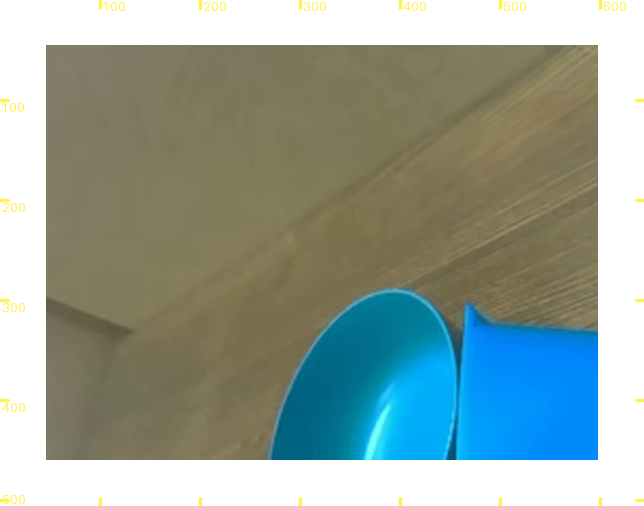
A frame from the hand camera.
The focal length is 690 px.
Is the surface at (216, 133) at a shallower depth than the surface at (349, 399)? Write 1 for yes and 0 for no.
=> 0
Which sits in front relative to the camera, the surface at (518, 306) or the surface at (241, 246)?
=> the surface at (518, 306)
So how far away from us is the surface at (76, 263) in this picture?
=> roughly 95.5 cm
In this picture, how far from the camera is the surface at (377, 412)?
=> roughly 45.9 cm
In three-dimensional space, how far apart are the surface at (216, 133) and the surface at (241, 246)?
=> roughly 19.1 cm
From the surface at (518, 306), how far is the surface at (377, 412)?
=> roughly 12.1 cm
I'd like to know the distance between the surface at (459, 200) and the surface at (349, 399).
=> roughly 20.4 cm
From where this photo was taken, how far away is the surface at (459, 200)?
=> roughly 57.0 cm
